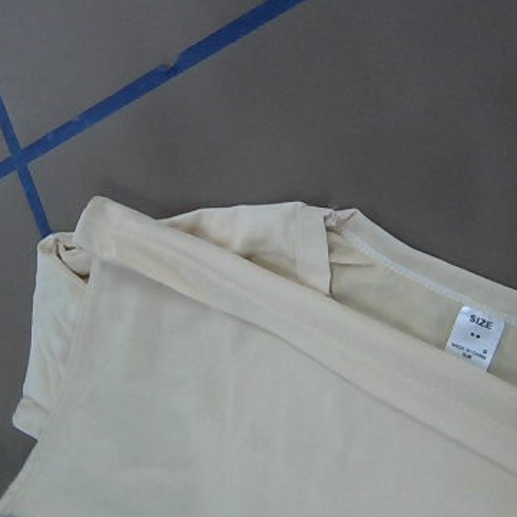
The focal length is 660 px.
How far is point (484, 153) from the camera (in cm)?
29.9
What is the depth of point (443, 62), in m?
0.30
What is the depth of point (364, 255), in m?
0.33
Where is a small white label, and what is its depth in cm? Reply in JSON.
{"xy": [474, 335], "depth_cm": 30.9}
